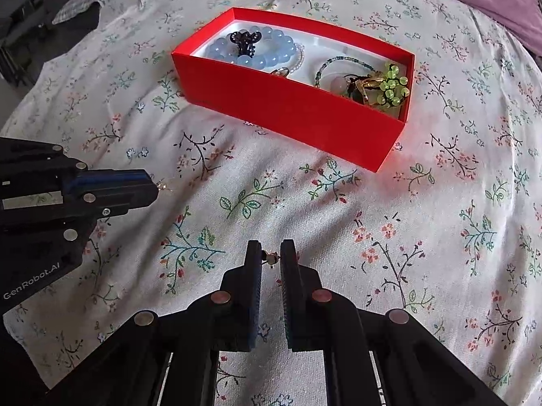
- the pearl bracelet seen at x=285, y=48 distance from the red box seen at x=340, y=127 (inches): 3.6
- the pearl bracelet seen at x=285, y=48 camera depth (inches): 7.5
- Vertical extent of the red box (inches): 1.8
